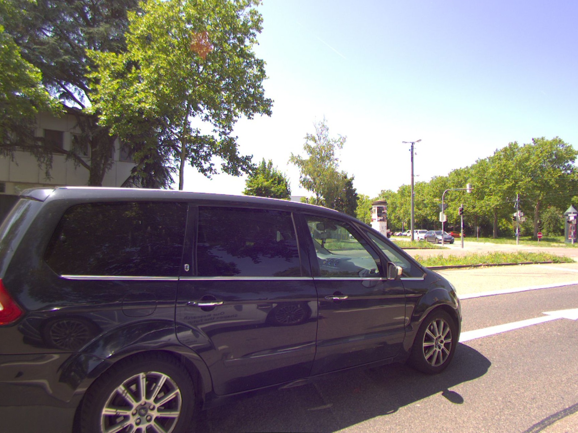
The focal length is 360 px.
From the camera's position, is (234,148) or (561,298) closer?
(561,298)

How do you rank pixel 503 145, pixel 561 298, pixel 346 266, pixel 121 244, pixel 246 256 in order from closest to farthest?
pixel 121 244 → pixel 246 256 → pixel 346 266 → pixel 561 298 → pixel 503 145

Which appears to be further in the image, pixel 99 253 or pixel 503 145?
pixel 503 145

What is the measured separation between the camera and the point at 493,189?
210 feet

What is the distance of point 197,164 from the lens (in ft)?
62.7

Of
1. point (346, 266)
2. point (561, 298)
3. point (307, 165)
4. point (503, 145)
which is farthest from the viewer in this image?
point (503, 145)

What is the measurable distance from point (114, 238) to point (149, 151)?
1976 cm

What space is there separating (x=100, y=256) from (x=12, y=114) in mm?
16389

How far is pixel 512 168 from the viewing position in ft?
201

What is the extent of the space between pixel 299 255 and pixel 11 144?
2140 centimetres

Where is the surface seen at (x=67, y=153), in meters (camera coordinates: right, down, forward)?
(-12.50, -3.39, 19.71)

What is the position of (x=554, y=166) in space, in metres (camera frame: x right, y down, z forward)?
(40.19, -7.31, 54.91)

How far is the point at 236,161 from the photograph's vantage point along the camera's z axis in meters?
18.0

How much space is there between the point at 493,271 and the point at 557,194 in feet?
181

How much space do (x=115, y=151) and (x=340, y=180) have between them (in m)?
22.6

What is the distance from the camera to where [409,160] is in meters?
38.7

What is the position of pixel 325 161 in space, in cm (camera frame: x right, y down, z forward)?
(406, -589, 3992)

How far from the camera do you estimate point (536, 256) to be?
53.6 ft

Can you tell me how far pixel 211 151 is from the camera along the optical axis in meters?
18.6

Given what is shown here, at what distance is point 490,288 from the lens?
8.50 meters

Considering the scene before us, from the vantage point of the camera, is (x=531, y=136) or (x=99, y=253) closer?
(x=99, y=253)

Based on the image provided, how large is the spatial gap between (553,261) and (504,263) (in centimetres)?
311

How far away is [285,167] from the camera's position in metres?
41.8
